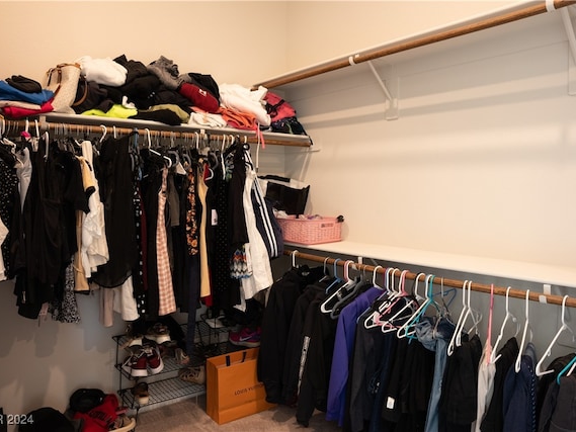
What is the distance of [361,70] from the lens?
2657mm

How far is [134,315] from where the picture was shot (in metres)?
2.12

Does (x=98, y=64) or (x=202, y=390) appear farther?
(x=202, y=390)

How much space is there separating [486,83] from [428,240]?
84 cm

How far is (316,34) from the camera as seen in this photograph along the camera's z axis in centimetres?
307

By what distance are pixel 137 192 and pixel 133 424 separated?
1.22 metres

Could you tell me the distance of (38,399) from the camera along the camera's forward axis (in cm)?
244

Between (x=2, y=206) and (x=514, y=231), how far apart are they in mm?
2210

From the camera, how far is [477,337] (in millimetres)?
1790

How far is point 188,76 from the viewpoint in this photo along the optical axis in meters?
2.61

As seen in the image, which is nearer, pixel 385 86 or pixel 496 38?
pixel 496 38

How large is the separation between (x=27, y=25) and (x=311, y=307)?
2.02 metres

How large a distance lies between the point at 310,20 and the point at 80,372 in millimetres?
2654

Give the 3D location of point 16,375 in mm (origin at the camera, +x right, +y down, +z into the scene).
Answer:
(-1409, 831, 2373)

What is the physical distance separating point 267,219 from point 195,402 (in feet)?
4.03

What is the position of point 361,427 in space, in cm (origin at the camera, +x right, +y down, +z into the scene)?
(33, 94, 199)

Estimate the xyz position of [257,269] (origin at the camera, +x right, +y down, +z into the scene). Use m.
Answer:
(-0.16, 0.28, 2.35)

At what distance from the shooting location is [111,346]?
2640 millimetres

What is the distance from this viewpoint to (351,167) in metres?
2.80

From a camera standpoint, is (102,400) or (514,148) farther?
(102,400)

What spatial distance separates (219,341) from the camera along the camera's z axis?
2.99 metres
